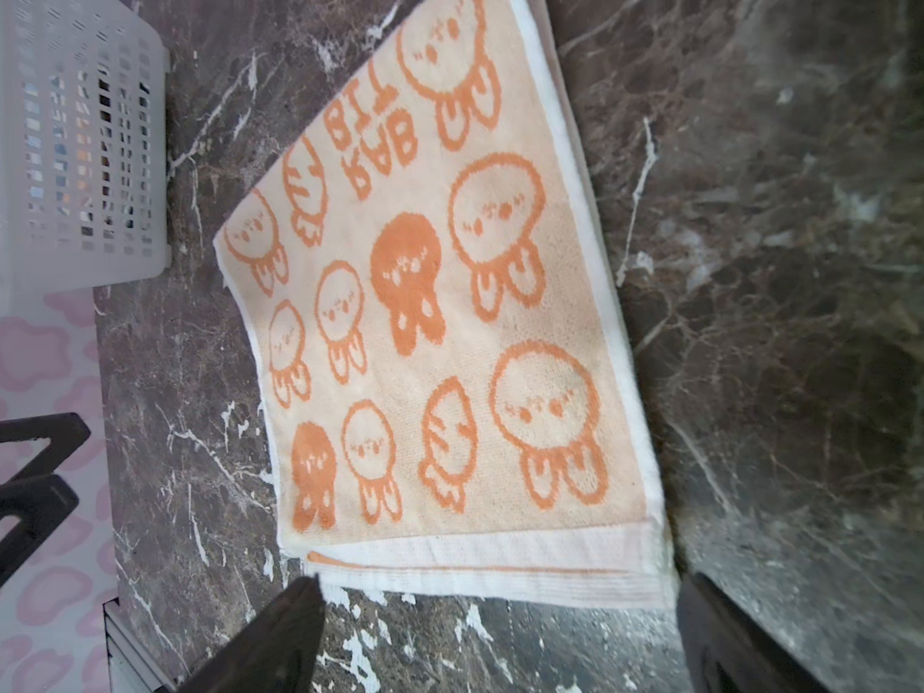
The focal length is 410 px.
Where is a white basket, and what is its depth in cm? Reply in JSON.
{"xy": [48, 69], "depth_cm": 28.1}
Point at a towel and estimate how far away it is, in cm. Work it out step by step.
Pixel: (412, 261)
Opposite edges: (371, 58), (487, 596)
Size in pixels = sqrt((487 - 371)^2 + (596 - 58)^2) = 550 px
Actual size: about 25.0 cm
Depth = focal length * actual size / size in pixels = 410 * 25.0 / 550 = 18.6 cm
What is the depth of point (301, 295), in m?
0.259
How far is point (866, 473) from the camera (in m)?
0.119
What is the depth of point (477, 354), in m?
0.185
